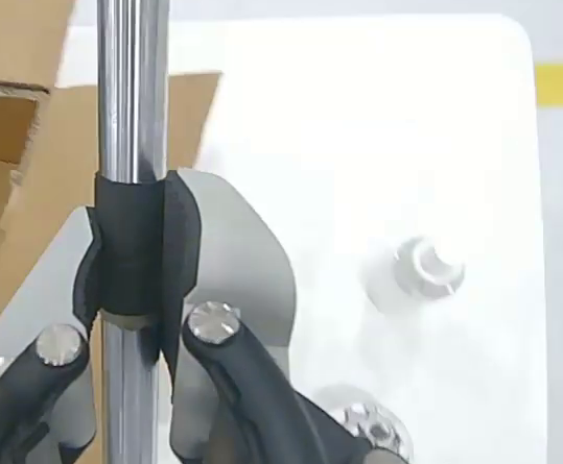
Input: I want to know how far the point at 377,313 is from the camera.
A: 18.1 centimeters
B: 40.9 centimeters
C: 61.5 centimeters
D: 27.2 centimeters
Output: B
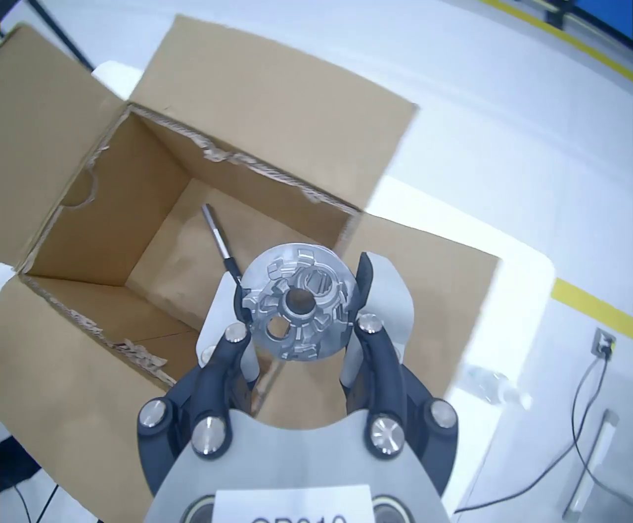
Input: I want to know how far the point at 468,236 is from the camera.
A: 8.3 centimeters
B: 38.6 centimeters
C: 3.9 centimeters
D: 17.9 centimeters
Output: B
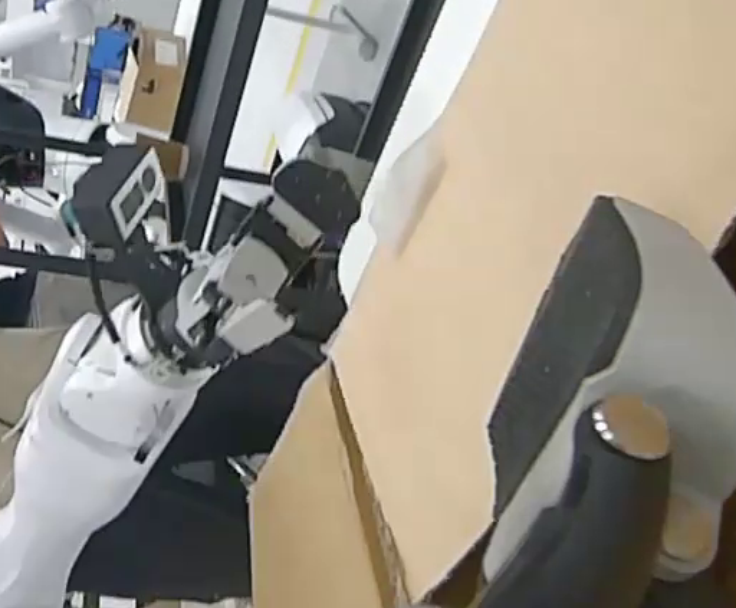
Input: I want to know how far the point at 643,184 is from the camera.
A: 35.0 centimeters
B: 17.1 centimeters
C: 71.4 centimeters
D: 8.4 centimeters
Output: B
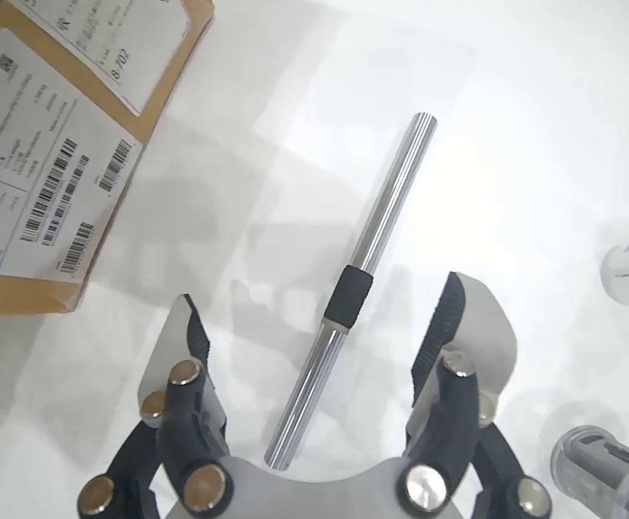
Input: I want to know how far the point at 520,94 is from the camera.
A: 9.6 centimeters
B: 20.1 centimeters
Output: B
